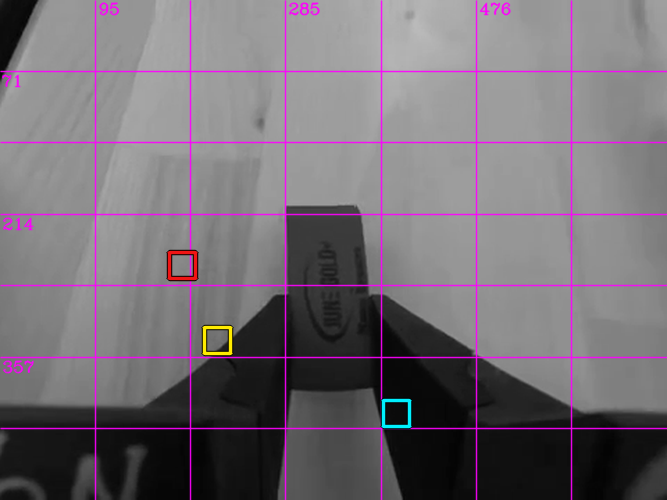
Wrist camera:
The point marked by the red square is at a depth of 5 inches.
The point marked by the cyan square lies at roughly 4 inches from the camera.
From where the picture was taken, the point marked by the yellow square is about 4 inches away.
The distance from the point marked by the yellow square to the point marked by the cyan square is 2 inches.
